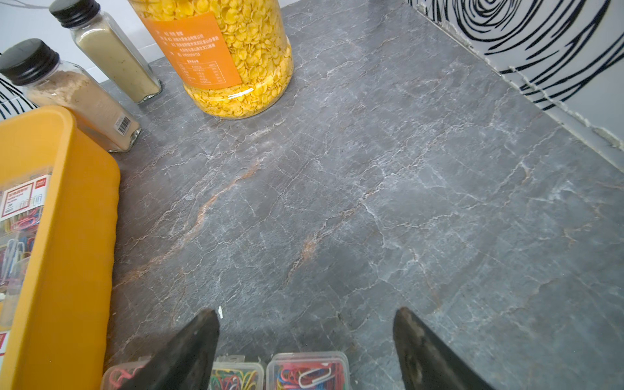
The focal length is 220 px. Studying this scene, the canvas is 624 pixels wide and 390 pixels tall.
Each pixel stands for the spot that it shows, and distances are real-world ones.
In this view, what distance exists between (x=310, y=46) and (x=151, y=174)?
25.7 cm

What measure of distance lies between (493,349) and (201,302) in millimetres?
213

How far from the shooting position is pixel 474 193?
18.5cm

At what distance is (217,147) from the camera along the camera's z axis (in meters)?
0.252

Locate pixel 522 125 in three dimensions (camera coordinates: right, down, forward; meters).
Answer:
(0.204, -0.061, 0.205)

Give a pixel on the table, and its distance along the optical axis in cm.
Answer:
(312, 305), 16.8 cm

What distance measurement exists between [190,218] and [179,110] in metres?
0.155

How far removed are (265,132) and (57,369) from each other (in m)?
0.228

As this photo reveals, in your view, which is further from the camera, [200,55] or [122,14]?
[122,14]

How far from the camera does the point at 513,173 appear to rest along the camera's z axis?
18.7cm

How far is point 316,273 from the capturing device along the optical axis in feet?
0.582

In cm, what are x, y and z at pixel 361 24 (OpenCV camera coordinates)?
(7.9, -22.4, 30.8)

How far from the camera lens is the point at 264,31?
0.679ft

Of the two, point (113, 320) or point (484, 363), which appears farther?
point (113, 320)

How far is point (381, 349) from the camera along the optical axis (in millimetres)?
150

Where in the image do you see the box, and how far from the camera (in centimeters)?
[77, 236], 16.8 centimeters

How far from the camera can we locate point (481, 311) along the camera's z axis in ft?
0.494

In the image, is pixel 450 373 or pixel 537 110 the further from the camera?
pixel 537 110

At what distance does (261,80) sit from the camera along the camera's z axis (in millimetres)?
232
